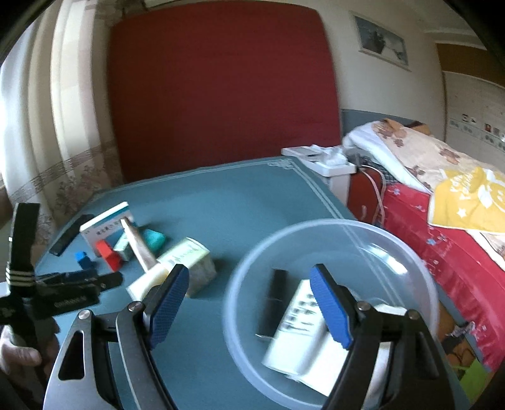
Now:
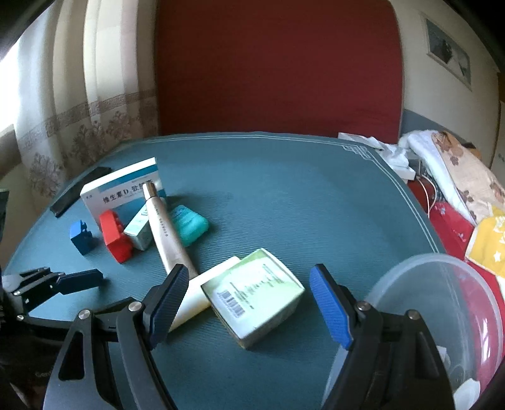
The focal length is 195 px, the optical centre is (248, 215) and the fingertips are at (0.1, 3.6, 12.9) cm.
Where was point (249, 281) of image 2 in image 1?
[180, 253]
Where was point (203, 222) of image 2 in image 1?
[162, 236]
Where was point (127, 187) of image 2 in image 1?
[111, 223]
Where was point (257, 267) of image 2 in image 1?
[185, 246]
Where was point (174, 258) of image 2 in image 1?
[147, 258]
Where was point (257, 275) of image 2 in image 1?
[184, 249]
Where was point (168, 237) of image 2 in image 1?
[141, 247]
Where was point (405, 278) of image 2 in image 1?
[285, 243]
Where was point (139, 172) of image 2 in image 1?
[117, 212]
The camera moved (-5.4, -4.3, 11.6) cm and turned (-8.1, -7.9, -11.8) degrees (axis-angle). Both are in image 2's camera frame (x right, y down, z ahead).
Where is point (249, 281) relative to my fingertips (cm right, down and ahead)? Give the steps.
Match in image 1: (180, 253)
Lens distortion: small
With the camera's turn undone = (180, 253) rotated by (8.1, 7.9, 11.8) degrees = (206, 213)
Disparity in y = 213 - 281 = -68 px
Pixels from centre = 213 - 215 = -2 px
Depth = (focal length * move down - pixels from centre * move ahead) / disparity = (195 * (-4.3) - (-2) * 11.6) / (-68) = (-838.5 - (-23.2)) / (-68) = -815.3 / (-68) = 12.0 cm
Right of the camera = (x - centre x) * depth / focal length = (249 - 248) * 12.0 / 195 = 0.1 cm
Down from the camera = (y - centre y) * depth / focal length = (281 - 215) * 12.0 / 195 = 4.1 cm
Offset = (right, down, depth) - fingertips = (0.1, 4.1, 12.0) - (0.1, 3.6, 12.9) = (0.0, 0.5, -0.9) cm
Between the fingers? yes
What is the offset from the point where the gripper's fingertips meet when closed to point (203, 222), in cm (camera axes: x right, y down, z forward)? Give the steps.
Match in image 1: (162, 236)
Lens distortion: small
With the camera's turn undone = (162, 236) rotated by (8.1, 7.9, 11.8) degrees = (193, 194)
Disparity in y = 194 - 222 = -28 px
Pixels from centre = 194 - 215 = -21 px
Depth = (focal length * move down - pixels from centre * move ahead) / disparity = (195 * (-4.3) - (-21) * 11.6) / (-28) = (-838.5 - (-243.6)) / (-28) = -594.9 / (-28) = 21.2 cm
Right of the camera = (x - centre x) * depth / focal length = (203 - 248) * 21.2 / 195 = -4.9 cm
Down from the camera = (y - centre y) * depth / focal length = (222 - 215) * 21.2 / 195 = 0.8 cm
Offset = (right, down, depth) - fingertips = (-4.9, 0.8, 21.2) - (0.1, 3.6, 12.9) = (-5.0, -2.8, 8.3) cm
Between the fingers? no
